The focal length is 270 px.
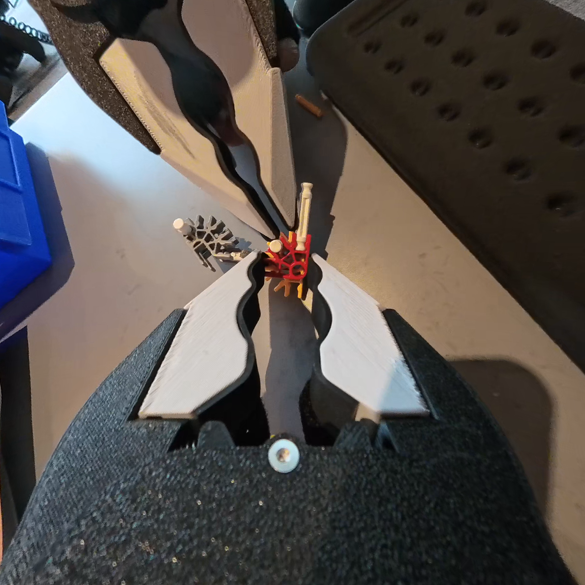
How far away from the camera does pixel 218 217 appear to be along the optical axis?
0.610 feet

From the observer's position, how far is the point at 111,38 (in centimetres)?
10.4

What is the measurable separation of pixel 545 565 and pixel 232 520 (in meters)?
0.049

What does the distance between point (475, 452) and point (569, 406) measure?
91 mm

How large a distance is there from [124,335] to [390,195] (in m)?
0.198

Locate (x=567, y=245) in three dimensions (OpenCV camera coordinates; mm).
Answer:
(105, -18, 103)

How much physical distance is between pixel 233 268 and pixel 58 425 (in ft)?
0.625

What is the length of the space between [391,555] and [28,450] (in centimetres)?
26.8

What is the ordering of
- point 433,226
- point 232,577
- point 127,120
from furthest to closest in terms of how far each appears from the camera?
point 433,226, point 127,120, point 232,577

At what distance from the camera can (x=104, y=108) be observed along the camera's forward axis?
0.375ft

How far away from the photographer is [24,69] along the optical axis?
1963 mm

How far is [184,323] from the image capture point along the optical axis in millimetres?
88

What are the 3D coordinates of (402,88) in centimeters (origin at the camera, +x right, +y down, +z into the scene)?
(5.7, -10.7, 13.8)

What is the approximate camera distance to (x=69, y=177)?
251mm

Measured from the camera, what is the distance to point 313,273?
12.5 centimetres

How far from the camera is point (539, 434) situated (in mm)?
111

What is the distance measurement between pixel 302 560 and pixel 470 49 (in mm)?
205

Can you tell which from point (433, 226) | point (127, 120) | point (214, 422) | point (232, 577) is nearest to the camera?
point (232, 577)

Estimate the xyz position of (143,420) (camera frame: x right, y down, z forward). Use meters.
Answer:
(-0.034, 0.029, 0.062)

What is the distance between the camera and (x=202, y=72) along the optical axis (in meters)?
0.124

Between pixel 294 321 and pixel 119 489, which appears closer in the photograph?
pixel 119 489

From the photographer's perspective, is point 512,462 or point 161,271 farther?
point 161,271
